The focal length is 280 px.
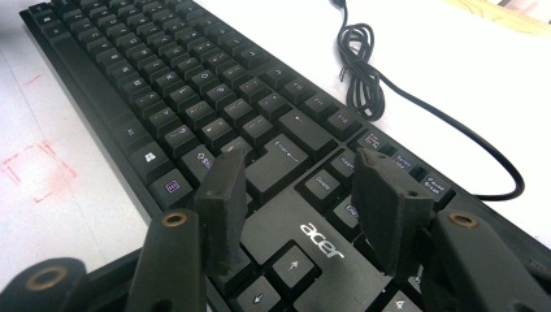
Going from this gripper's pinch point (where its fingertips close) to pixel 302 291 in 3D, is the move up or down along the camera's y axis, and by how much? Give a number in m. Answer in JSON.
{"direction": "down", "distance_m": 0.050}

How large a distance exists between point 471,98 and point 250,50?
175mm

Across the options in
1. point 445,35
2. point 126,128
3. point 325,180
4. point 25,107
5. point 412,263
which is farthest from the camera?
point 445,35

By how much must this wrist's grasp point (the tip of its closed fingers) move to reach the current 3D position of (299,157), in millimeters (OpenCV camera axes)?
(4, -5, 38)

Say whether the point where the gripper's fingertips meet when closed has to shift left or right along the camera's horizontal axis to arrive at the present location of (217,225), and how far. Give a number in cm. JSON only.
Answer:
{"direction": "left", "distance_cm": 2.4}

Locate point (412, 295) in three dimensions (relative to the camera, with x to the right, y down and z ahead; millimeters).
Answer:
(56, 57, 114)

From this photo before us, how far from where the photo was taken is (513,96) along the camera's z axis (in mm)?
222

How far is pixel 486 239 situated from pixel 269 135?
0.12m

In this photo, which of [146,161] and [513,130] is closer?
[146,161]

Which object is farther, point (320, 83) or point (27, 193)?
point (320, 83)

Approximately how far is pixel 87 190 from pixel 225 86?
0.10 meters

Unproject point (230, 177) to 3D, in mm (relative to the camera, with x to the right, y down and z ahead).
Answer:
(-13, 6, 81)

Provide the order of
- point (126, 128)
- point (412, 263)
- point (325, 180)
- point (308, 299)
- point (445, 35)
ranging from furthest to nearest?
point (445, 35)
point (126, 128)
point (325, 180)
point (308, 299)
point (412, 263)

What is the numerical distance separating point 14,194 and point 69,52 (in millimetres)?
111

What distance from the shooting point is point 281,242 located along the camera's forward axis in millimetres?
128

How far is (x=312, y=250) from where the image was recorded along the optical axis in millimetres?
126

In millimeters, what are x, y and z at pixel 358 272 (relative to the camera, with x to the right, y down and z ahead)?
(36, 50, 121)

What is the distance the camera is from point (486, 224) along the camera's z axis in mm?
65

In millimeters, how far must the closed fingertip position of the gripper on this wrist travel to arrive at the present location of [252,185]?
36

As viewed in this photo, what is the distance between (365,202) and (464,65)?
22.6 cm

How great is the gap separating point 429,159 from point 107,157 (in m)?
0.20

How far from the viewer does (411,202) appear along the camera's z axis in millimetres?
70

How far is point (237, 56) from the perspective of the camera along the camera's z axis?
20.6 centimetres

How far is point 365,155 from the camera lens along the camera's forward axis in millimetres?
94

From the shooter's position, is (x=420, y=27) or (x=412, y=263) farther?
(x=420, y=27)

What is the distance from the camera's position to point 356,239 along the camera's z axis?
0.13 metres

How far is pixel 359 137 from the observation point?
6.33 inches
